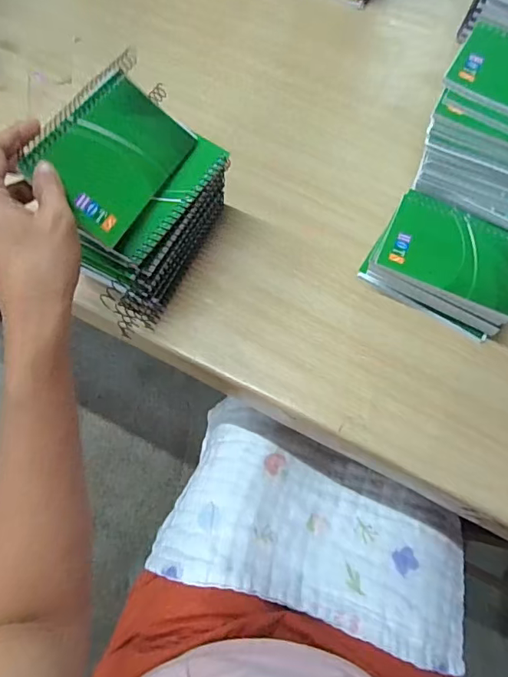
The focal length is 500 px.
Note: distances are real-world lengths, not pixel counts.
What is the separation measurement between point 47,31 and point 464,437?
657 mm

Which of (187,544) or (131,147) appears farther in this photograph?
(187,544)

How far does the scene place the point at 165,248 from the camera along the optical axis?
400mm

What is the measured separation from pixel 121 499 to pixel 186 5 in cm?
110.6

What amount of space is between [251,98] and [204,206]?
200 mm

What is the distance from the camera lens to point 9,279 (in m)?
0.288

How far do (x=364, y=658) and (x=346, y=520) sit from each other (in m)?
0.134

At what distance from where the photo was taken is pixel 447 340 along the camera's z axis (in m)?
0.467

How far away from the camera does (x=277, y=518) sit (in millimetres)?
550

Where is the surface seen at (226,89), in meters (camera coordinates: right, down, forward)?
(-0.031, -0.282, 0.562)

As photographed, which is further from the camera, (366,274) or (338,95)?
(338,95)

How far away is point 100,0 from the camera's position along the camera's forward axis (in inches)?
25.30

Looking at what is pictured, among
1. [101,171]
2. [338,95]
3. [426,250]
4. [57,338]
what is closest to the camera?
[57,338]

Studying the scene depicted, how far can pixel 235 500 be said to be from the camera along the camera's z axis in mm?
540

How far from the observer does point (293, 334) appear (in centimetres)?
46.4

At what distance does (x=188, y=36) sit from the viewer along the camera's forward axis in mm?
605

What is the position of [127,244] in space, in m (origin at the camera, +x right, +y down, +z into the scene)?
(-0.096, -0.071, 0.376)

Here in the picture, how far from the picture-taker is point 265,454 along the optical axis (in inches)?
22.23

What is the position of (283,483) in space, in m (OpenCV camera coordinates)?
(0.034, 0.166, 0.566)

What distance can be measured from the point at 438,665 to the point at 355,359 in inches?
12.81

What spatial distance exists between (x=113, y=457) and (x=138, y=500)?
0.130 metres

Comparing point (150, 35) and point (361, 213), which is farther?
point (150, 35)

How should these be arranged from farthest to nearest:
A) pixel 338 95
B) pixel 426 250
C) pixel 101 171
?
1. pixel 338 95
2. pixel 426 250
3. pixel 101 171
